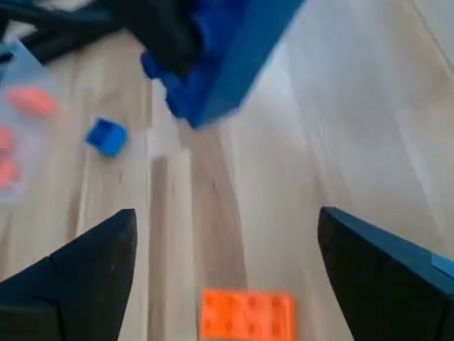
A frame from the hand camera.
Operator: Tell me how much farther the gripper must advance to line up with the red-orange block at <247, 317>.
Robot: 10 centimetres
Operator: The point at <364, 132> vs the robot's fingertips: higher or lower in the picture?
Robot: Higher
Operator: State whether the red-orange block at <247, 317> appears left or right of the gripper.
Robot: Right
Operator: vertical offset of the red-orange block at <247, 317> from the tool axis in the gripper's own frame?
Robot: Down: 13 centimetres
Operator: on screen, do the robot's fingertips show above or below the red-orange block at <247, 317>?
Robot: Above
